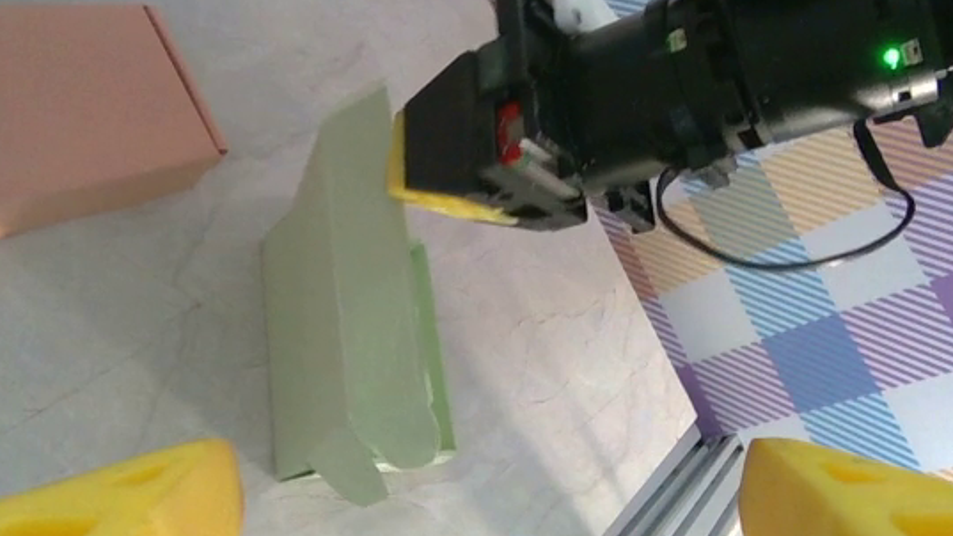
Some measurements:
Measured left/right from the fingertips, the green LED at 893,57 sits 11 cm to the right.
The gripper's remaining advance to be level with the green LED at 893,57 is 12 cm.
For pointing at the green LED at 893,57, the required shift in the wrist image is up.
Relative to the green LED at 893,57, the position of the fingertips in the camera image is lower.
